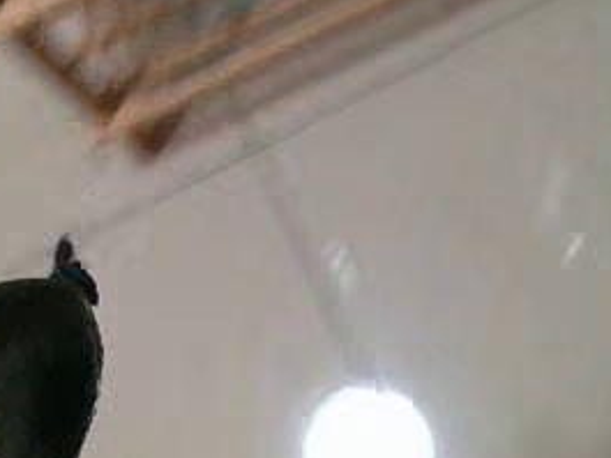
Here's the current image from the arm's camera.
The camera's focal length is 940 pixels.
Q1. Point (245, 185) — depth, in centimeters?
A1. about 79.2 centimeters

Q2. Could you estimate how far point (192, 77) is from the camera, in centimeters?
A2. about 78.0 centimeters

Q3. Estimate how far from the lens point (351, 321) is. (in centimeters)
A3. about 74.3 centimeters

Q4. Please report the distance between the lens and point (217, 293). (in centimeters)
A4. about 77.2 centimeters

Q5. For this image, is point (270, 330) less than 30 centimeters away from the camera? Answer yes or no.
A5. no

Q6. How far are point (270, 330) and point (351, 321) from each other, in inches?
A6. about 2.6 inches

